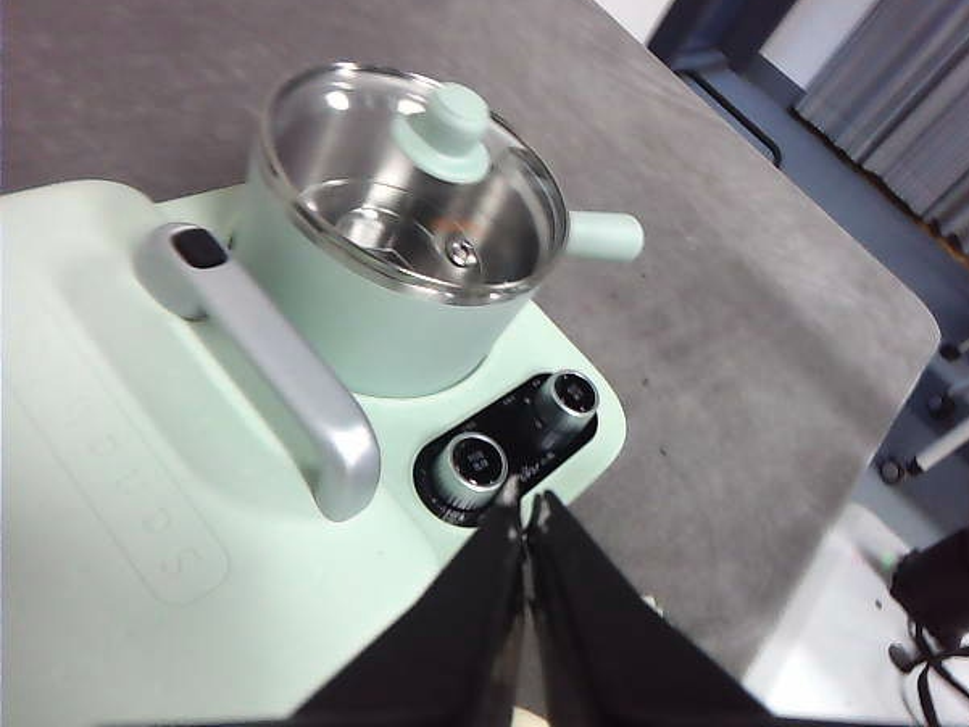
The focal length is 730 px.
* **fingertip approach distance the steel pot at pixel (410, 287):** 19.7 cm
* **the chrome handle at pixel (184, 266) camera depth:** 28.8 cm
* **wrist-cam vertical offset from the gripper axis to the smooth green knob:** up 4.1 cm
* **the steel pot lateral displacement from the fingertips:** left 5.2 cm
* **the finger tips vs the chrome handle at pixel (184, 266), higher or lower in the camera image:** lower
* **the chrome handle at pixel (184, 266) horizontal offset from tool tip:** left 13.6 cm
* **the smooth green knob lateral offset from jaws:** left 4.1 cm
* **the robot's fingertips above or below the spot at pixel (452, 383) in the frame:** below
